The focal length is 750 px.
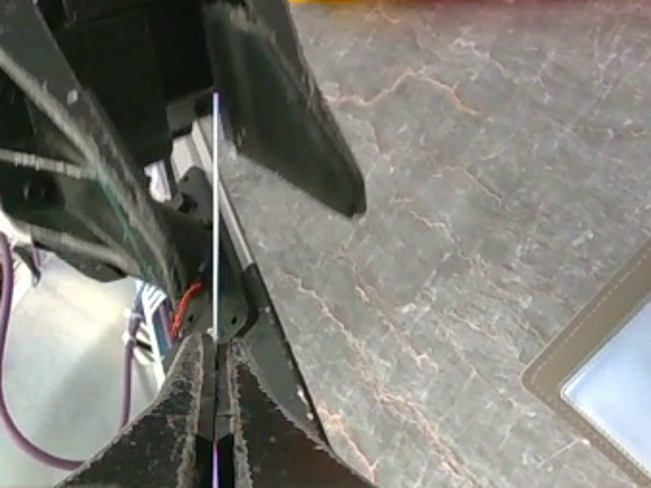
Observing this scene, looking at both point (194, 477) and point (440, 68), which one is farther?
point (440, 68)

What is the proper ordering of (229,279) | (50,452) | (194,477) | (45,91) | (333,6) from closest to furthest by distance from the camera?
1. (194,477)
2. (45,91)
3. (229,279)
4. (333,6)
5. (50,452)

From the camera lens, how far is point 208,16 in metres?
0.226

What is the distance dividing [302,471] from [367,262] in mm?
387

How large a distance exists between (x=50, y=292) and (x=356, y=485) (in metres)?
0.806

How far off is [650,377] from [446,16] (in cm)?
28.9

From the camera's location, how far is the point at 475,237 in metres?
0.415

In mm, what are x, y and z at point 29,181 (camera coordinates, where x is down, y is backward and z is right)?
(-19, -214, -87)

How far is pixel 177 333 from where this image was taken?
583mm

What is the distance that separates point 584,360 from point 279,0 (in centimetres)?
21.1

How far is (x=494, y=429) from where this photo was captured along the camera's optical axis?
0.364 metres

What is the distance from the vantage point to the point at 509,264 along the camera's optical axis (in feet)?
1.288

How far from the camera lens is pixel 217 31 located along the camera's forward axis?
22.4 cm

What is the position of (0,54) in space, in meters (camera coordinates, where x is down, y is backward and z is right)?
(-0.046, -0.174, -0.078)

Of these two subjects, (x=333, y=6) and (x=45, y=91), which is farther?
(x=333, y=6)

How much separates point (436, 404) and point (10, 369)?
23.87 inches

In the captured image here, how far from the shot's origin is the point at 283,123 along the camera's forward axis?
210mm

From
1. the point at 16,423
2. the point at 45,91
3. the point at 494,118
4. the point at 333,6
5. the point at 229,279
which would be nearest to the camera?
the point at 45,91

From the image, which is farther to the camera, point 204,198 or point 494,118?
point 204,198

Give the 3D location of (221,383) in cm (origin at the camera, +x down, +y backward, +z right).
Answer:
(2.1, -11.4, -1.6)

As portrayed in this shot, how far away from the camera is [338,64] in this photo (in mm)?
567

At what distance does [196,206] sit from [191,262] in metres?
0.082

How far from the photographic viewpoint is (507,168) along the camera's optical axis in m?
0.417
